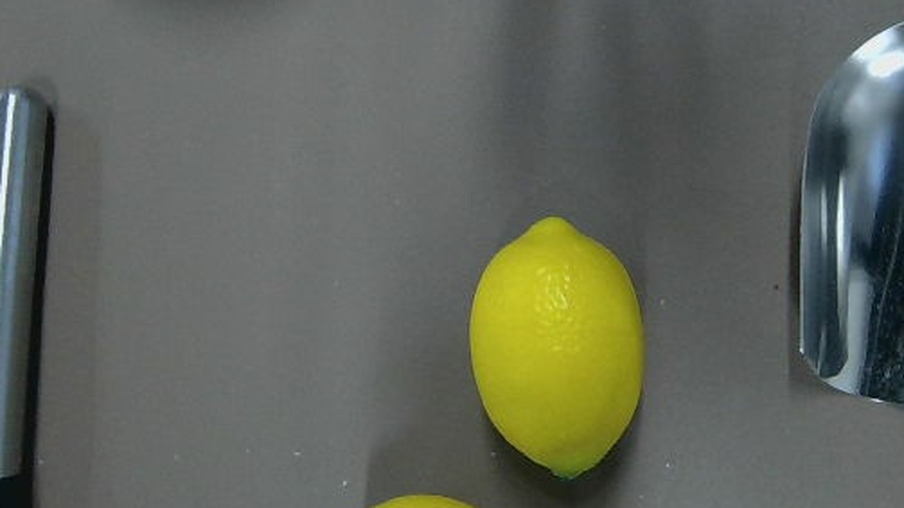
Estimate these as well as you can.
Input: Figure out the length of the smooth yellow lemon at pixel (558, 325).
Output: ~9.1 cm.
Input: Width across the smooth yellow lemon at pixel (558, 325), please.
Output: ~6.1 cm.
